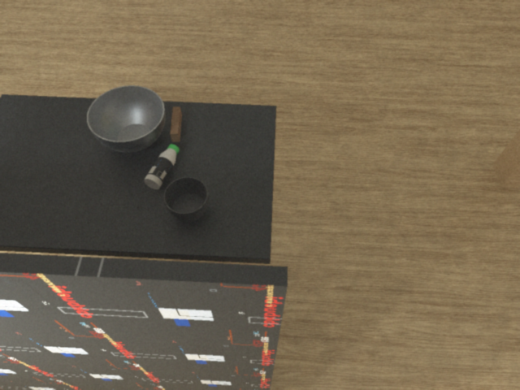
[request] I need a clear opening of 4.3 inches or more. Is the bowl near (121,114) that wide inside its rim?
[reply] Yes
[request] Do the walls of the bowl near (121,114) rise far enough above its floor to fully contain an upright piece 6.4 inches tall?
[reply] No
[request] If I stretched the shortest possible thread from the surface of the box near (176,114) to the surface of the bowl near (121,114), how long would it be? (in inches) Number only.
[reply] 0.8
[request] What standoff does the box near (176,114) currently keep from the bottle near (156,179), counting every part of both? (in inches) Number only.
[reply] 1.3
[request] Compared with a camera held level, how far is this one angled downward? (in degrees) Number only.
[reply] 57
